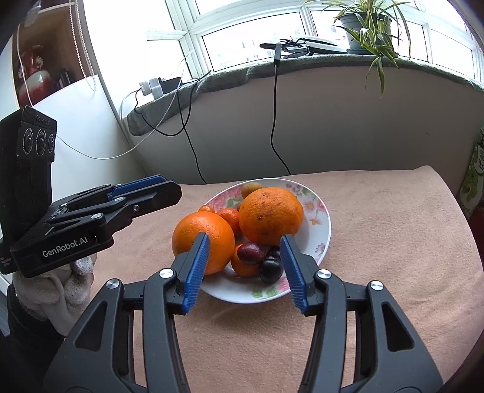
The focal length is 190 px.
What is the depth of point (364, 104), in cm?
30.9
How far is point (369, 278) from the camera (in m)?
0.14
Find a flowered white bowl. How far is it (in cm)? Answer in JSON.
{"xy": [226, 285], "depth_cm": 17.2}
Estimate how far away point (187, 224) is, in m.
0.16
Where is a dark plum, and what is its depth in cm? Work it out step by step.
Position in the image: (249, 253)
Endpoints: (240, 245), (261, 262)
Size in pixels = √((261 − 240)² + (262 − 245)²) = 27 px
Physical size ≈ 2.4 cm
Distance from the camera = focal length × physical size / size in pixels = 190 × 2.4 / 27 = 16.9 cm
